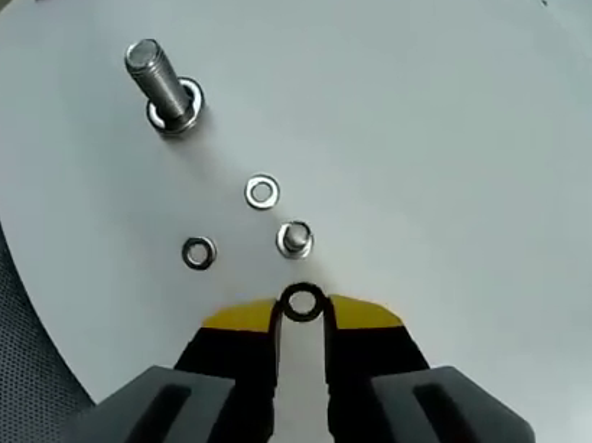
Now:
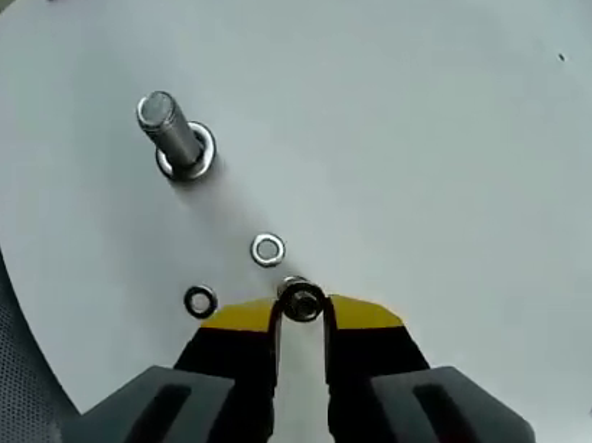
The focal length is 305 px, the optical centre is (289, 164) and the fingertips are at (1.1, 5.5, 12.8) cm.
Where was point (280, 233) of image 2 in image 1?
[274, 175]
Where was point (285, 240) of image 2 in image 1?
[279, 182]
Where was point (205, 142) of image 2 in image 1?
[194, 94]
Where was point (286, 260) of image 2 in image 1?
[281, 202]
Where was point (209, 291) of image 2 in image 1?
[207, 242]
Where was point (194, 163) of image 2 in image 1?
[183, 115]
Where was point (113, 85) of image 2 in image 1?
[103, 68]
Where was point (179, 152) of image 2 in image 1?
[167, 100]
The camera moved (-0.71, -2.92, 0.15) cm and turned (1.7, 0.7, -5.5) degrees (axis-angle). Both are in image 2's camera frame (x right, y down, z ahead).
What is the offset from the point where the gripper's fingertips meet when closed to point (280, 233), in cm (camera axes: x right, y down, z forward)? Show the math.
In image 1: (274, 175)
Lens distortion: small
Without the rotation = (274, 175) rotated by (-1.7, -0.7, 5.5) degrees = (269, 182)
Parallax in y = 182 - 233 = -51 px
Pixels from centre = 182 - 164 = 18 px
Depth = (focal length * move down - pixels from centre * move ahead) / parallax = (305 * (-2.92) - 18 * 0.15) / (-51) = (-890.6 - 2.7) / (-51) = -893.3 / (-51) = 17.5 cm
Right of the camera = (x - centre x) * depth / focal length = (280 - 289) * 17.5 / 305 = -0.5 cm
Down from the camera = (y - centre y) * depth / focal length = (233 - 164) * 17.5 / 305 = 4.0 cm
From the fingertips = (right, down, depth) - fingertips = (-0.5, 4.0, 17.5) - (1.1, 5.5, 12.8) = (-1.6, -1.5, 4.7) cm
Would closing now pinch that exact spot? no
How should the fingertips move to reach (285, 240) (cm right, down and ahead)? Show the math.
In image 1: (279, 182)
Lens distortion: small
Without the rotation = (279, 182) rotated by (-1.7, -0.7, 5.5) degrees = (273, 190)
Parallax in y = 190 - 240 = -50 px
Pixels from centre = 190 - 164 = 26 px
Depth = (focal length * move down - pixels from centre * move ahead) / parallax = (305 * (-2.92) - 26 * 0.15) / (-50) = (-890.6 - 3.9) / (-50) = -894.5 / (-50) = 17.9 cm
Right of the camera = (x - centre x) * depth / focal length = (285 - 289) * 17.9 / 305 = -0.2 cm
Down from the camera = (y - centre y) * depth / focal length = (240 - 164) * 17.9 / 305 = 4.5 cm
From the fingertips = (right, down, depth) - fingertips = (-0.2, 4.5, 17.9) - (1.1, 5.5, 12.8) = (-1.3, -1.0, 5.1) cm
Would closing now pinch that exact spot? no
